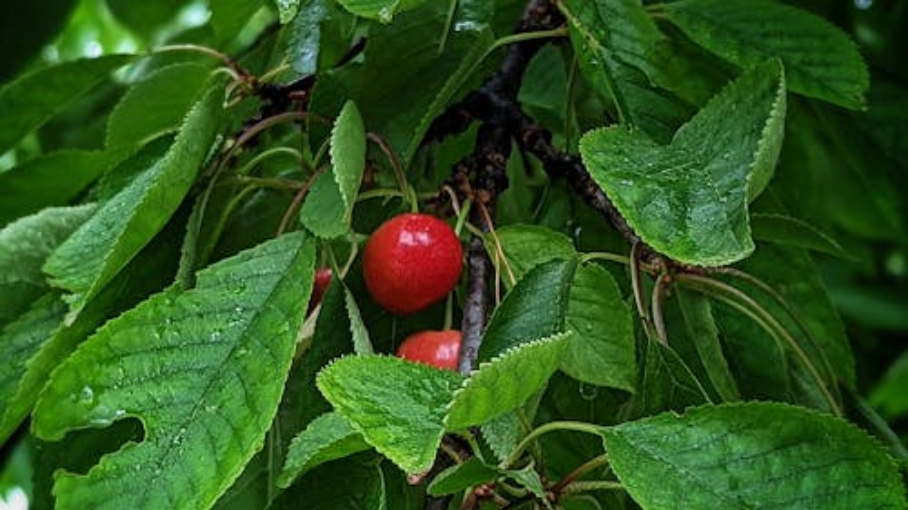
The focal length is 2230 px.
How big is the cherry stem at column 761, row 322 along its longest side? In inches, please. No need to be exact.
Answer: 2 inches
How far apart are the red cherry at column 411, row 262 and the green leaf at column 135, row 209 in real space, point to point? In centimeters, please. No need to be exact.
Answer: 5 centimeters
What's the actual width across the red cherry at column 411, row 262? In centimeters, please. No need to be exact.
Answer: 2 centimeters
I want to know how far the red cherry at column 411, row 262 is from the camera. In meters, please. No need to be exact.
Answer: 0.43 meters
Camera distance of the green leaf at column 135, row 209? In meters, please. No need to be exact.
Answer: 0.41 meters
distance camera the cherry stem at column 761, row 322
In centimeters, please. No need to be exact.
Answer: 47 centimeters
